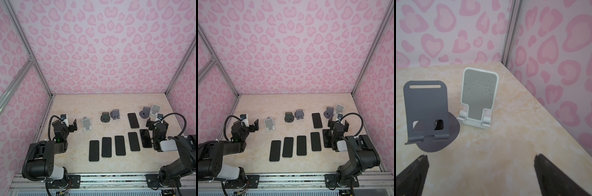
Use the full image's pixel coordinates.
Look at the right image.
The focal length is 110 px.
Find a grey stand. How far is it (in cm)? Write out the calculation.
Position in the image: (426, 108)
Edges: (430, 80), (433, 152)
Size in pixels = sqrt((433 - 430)^2 + (152 - 80)^2) = 72 px
Physical size ≈ 11.4 cm
Depth = focal length * physical size / size in pixels = 110 * 11.4 / 72 = 17.4 cm
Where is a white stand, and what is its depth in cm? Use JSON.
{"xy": [479, 94], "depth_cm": 20.7}
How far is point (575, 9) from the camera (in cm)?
25.0
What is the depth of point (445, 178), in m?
0.16
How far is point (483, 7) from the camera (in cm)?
36.7
